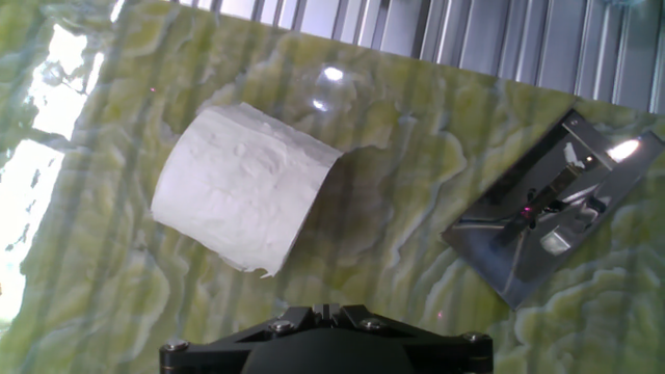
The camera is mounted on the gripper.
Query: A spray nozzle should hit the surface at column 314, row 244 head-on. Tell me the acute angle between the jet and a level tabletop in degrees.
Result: 90
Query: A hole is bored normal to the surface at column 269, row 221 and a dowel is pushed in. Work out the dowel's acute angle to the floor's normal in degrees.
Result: 12
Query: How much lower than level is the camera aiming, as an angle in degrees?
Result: 83
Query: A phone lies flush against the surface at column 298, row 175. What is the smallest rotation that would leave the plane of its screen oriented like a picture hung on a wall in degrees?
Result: 67
